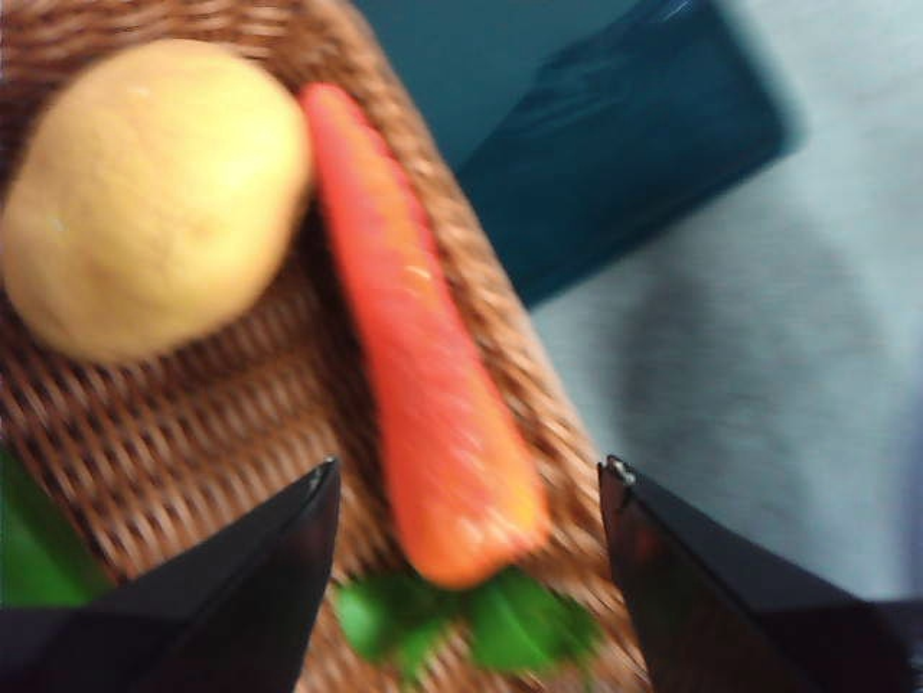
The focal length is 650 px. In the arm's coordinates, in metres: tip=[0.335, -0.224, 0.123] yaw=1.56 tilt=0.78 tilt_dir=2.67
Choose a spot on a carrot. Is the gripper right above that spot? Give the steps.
Carrot: at (427, 391)
Where the gripper would land: (392, 502)
Gap right in the picture ≈ 0.007 m
Gap up in the picture ≈ 0.030 m
Picture right, in the arm's axes = (cos(yaw), sin(yaw)) = (cos(1.56), sin(1.56)) = (0.011, 1.000)
Picture up, in the arm's axes = (-sin(yaw), cos(yaw)) = (-1.000, 0.011)
Move = gap right * picture right + gap up * picture up = 0.007 * (0.011, 1.000) + 0.030 * (-1.000, 0.011) = (-0.030, 0.007) m
Target = tip + move = (0.335, -0.224) + (-0.030, 0.007) = (0.305, -0.217) m
Length of the move = sqrt((-0.030)^2 + 0.007^2) = 0.031 m
Lined up (within 0.02 m)? 0.031 >= 0.02, so no
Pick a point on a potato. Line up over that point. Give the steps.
Potato: at (152, 197)
Where the gripper would land: (392, 502)
Gap right in the picture ≈ -0.069 m
Gap up in the picture ≈ 0.070 m
Picture right, in the arm's axes = (cos(yaw), sin(yaw)) = (cos(1.56), sin(1.56)) = (0.011, 1.000)
Picture up, in the arm's axes = (-sin(yaw), cos(yaw)) = (-1.000, 0.011)
Move = gap right * picture right + gap up * picture up = -0.069 * (0.011, 1.000) + 0.070 * (-1.000, 0.011) = (-0.071, -0.068) m
Target = tip + move = (0.335, -0.224) + (-0.071, -0.068) = (0.264, -0.292) m
Length of the move = sqrt((-0.071)^2 + (-0.068)^2) = 0.098 m
Lined up to begin with (within 0.02 m)? 0.098 >= 0.02, so no
